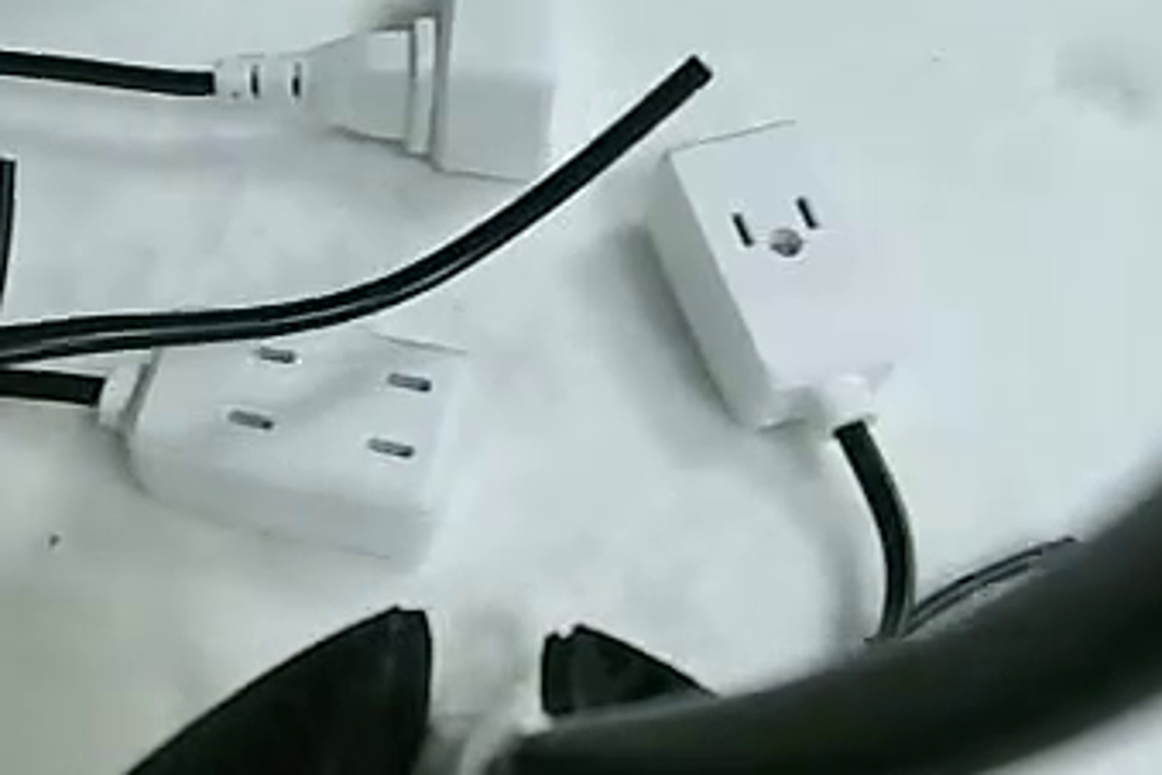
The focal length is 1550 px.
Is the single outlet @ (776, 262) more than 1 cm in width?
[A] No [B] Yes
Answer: [B] Yes
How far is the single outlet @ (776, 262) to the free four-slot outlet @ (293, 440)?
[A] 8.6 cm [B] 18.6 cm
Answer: [A] 8.6 cm
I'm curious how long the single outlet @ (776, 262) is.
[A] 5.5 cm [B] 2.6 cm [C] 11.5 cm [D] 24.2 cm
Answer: [A] 5.5 cm
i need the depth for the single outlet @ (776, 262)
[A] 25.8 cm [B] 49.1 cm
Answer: [A] 25.8 cm
